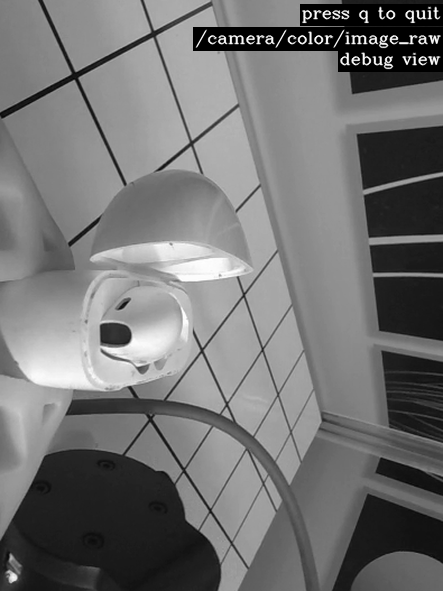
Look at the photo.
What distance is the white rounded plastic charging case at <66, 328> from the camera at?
approximately 6.7 centimetres
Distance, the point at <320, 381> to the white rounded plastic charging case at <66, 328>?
approximately 82.5 centimetres
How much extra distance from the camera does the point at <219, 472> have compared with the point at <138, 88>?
approximately 18.4 centimetres
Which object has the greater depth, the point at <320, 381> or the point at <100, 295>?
the point at <320, 381>
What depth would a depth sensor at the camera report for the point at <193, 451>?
approximately 51.7 centimetres
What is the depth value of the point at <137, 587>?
approximately 11.0 centimetres
